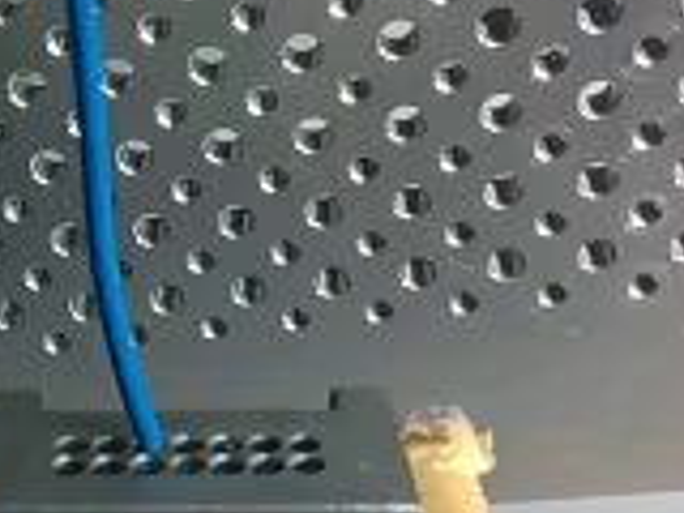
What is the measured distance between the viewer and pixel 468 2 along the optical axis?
0.270m

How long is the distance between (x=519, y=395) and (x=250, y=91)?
10.8 cm

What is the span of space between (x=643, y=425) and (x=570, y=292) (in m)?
0.048

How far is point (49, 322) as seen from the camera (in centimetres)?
31.0

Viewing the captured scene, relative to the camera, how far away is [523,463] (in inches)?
13.56

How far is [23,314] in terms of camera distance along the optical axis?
1.018 feet

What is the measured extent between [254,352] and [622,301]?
88 millimetres

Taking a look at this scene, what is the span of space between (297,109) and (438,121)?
0.101 ft

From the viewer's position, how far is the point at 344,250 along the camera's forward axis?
0.303 metres

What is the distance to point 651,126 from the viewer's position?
11.51 inches

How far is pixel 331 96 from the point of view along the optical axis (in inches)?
11.05

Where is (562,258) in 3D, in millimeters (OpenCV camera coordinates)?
(50, 1, 306)

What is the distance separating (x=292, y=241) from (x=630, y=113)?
7.9 cm

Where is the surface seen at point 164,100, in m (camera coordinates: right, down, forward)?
(-0.039, -0.034, 0.279)

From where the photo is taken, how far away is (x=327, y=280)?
31.2cm

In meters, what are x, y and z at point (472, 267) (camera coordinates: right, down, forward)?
(0.030, 0.003, 0.307)

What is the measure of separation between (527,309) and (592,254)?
0.064 ft

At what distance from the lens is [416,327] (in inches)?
12.45
